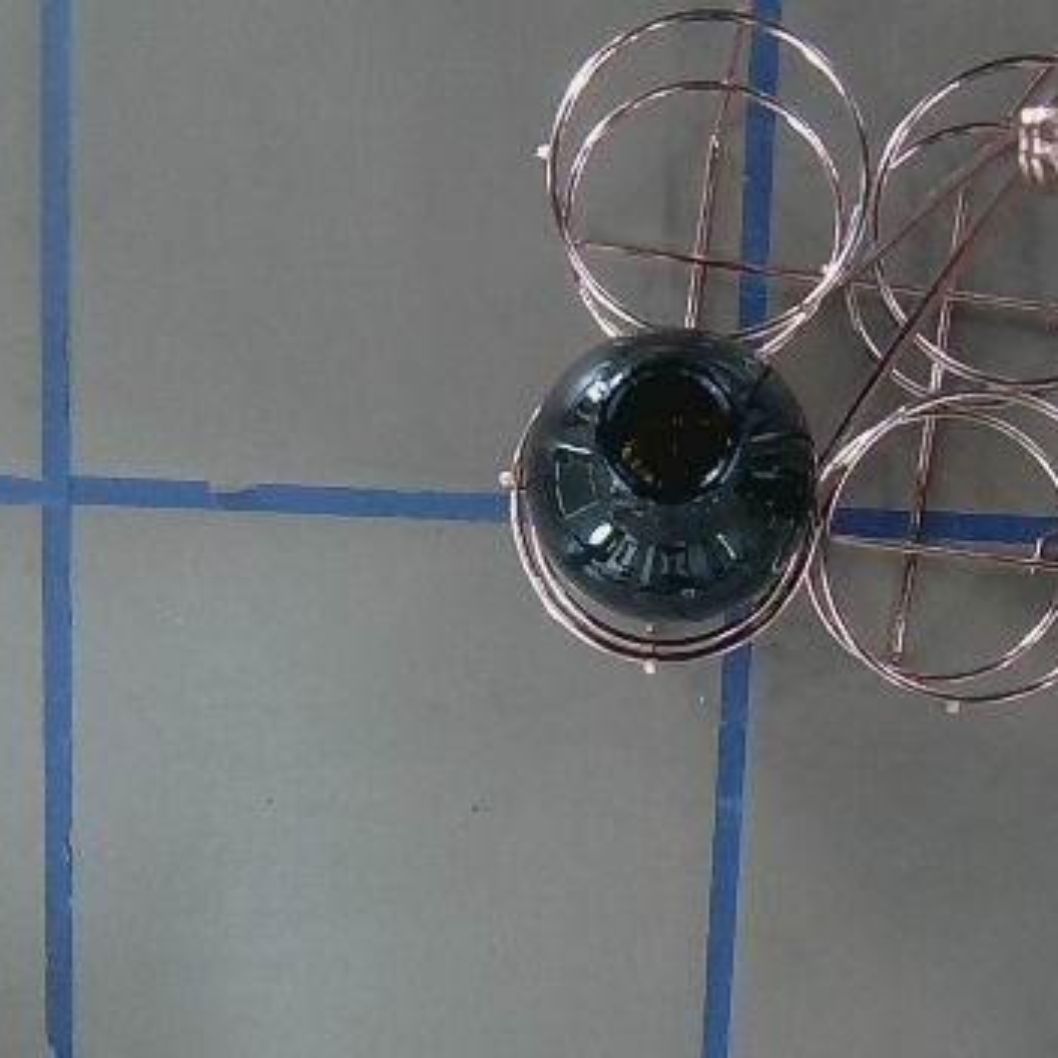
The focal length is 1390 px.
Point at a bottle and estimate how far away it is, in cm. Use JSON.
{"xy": [668, 467], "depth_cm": 24.1}
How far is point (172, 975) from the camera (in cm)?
51.5
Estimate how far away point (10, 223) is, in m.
0.48
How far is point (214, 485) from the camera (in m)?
0.49
